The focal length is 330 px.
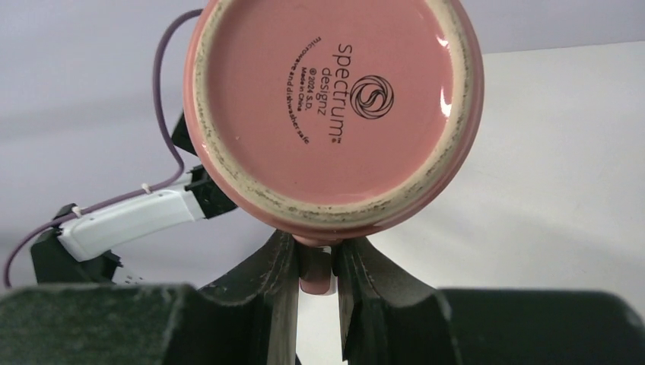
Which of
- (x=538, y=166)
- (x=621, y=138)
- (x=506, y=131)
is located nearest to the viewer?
(x=621, y=138)

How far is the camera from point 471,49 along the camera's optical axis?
88 mm

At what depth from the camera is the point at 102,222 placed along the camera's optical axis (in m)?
0.421

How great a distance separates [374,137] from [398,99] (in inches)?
0.48

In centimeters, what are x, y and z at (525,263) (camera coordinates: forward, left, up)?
(40.6, -25.2, -9.7)

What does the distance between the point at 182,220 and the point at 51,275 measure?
0.560 ft

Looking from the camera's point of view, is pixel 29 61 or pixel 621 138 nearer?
pixel 621 138

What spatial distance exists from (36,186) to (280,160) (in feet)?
2.832

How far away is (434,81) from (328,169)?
0.038 metres

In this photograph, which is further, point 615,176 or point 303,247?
point 615,176

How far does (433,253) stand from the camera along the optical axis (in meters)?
0.508

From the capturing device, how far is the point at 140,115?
27.17 inches

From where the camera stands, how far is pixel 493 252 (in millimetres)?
442

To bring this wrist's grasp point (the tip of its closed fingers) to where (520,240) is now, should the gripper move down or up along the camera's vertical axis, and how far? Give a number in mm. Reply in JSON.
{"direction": "down", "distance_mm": 54}

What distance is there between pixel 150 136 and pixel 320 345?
1.820ft

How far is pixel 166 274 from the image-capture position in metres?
0.883

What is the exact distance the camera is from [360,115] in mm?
93

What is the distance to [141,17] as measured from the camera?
0.614 m

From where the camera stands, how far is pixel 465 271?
1.496 ft

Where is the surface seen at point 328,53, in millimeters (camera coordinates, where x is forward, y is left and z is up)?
(92, -1, 37)

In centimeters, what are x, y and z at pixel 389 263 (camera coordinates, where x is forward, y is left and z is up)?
(9.1, -1.8, -2.2)

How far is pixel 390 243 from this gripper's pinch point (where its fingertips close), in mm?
455

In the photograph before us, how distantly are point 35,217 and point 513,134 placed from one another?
0.983 m

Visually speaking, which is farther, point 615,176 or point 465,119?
point 615,176

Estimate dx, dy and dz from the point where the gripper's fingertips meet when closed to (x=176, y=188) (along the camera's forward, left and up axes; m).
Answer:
(0.292, 0.197, 0.014)

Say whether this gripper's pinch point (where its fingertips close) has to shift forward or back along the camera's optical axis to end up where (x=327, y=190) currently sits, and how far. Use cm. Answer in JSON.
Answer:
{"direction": "back", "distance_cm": 5.5}

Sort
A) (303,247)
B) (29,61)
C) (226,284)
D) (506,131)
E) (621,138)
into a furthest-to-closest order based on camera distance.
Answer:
(29,61)
(506,131)
(621,138)
(303,247)
(226,284)
